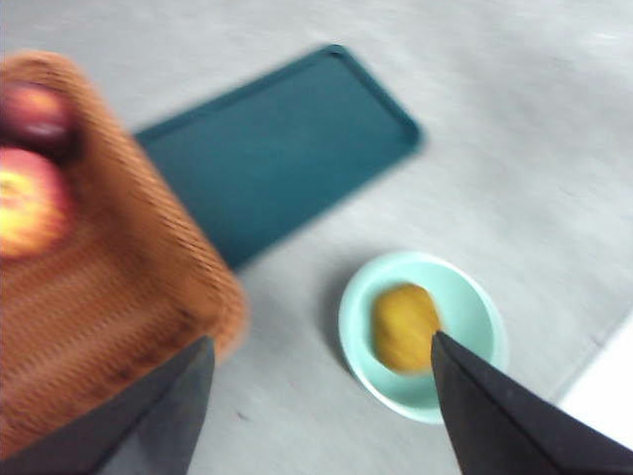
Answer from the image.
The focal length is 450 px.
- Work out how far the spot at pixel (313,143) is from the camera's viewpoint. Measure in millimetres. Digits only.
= 443
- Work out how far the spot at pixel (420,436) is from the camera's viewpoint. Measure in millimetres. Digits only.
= 352
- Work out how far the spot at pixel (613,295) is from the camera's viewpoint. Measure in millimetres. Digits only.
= 432
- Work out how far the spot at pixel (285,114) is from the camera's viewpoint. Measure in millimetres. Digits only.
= 453
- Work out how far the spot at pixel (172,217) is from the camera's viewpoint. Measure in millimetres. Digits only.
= 324
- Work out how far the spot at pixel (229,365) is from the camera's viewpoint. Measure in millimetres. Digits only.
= 347
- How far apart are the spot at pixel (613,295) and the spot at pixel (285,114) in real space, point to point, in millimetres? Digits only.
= 364
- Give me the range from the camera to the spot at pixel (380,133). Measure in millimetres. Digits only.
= 463
